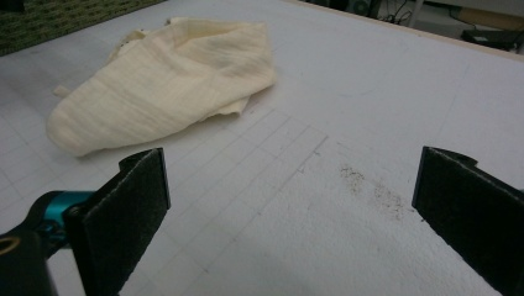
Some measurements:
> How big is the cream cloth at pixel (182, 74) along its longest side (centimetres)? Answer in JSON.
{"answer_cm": 18.8}
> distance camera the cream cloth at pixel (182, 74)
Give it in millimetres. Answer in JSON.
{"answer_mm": 238}
